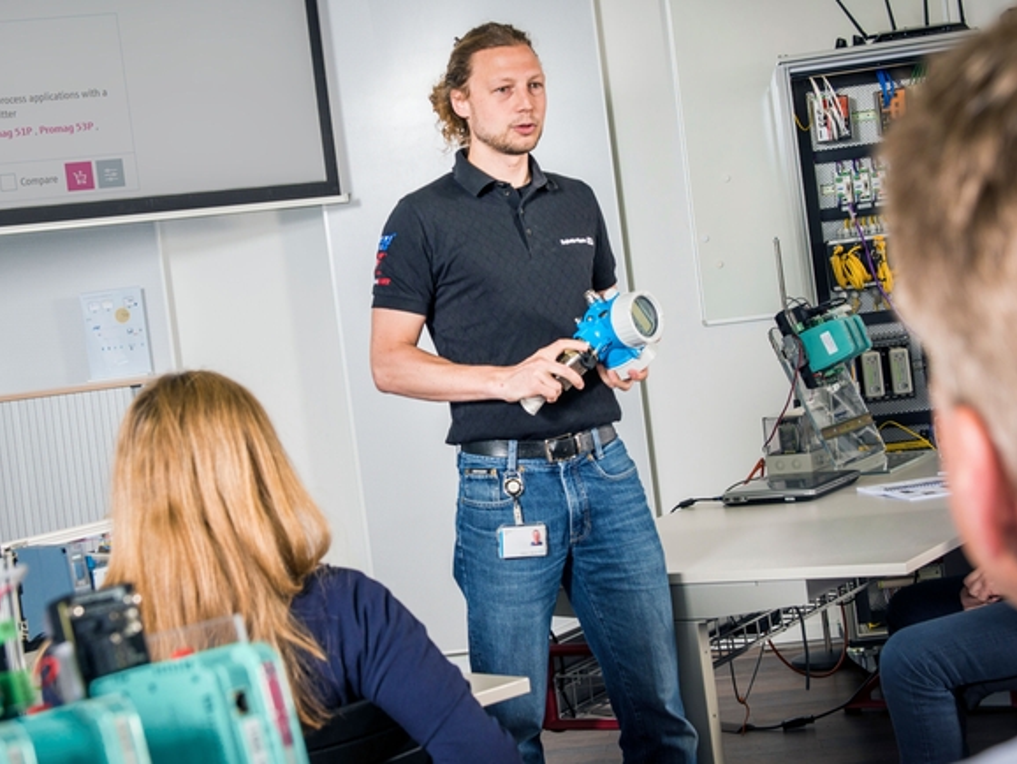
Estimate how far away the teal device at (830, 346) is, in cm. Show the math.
Edges: (804, 353), (867, 330)
Actual span ≈ 17.3 cm
Span in pixels = √((867 - 804)² + (353 - 330)²) = 67 px
Focal length ≈ 1240 px
Distance from the camera = focal length · actual span / span in pixels = 1240 · 17.3 / 67 = 320.2 cm
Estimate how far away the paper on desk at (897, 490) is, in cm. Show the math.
Edges: (858, 492), (945, 481)
Actual span ≈ 20.9 cm
Span in pixels = √((945 - 858)² + (492 - 481)²) = 88 px
Distance from the camera = focal length · actual span / span in pixels = 1240 · 20.9 / 88 = 294.5 cm
